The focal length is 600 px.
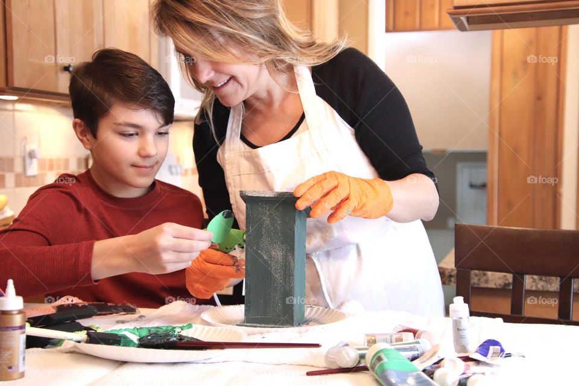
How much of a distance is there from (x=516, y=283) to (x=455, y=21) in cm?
95

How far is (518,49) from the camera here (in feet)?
10.7

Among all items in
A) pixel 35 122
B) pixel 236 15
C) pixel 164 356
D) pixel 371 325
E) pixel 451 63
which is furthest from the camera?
pixel 451 63

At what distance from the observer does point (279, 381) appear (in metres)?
0.75

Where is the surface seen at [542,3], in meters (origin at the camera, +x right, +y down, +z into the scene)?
(0.71, -0.53, 1.67)

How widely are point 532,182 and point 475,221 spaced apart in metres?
0.58

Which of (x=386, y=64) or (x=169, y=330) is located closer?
(x=169, y=330)

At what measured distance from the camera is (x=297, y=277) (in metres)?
1.04

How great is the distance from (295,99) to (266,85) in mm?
78

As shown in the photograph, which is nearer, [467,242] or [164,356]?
[164,356]

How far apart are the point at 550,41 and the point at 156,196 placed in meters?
2.53

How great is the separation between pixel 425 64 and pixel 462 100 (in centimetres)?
31

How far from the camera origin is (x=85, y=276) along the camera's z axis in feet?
3.51

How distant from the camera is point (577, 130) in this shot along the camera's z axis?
10.4 feet

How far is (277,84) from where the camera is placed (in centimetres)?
136

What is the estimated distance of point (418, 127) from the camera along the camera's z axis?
3.60 metres

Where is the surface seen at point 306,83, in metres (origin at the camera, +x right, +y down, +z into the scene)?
(0.04, -0.24, 1.32)

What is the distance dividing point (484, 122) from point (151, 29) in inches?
75.7

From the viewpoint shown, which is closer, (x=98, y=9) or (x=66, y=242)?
(x=66, y=242)

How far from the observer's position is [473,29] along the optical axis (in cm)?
199

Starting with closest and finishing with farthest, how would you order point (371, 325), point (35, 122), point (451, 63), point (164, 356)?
point (164, 356) → point (371, 325) → point (35, 122) → point (451, 63)

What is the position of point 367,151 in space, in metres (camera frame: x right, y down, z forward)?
(0.17, -0.09, 1.30)

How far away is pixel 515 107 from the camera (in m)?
3.29
